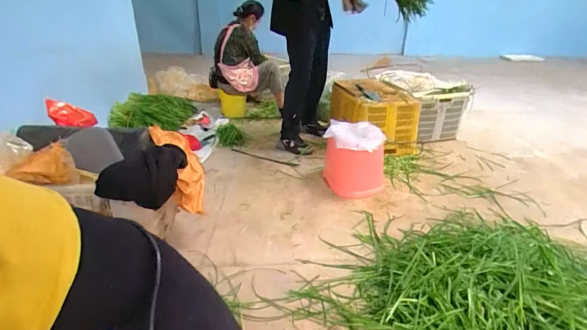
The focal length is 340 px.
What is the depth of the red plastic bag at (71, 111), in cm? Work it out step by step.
Opposite edges: (46, 109), (98, 122)
True size ~ 22.7 cm
Apparent size = sqrt((98 - 46)**2 + (122 - 109)**2) = 54 px
Distance from the camera = focal length * true size / apparent size = 340 * 22.7 / 54 = 142.9 cm
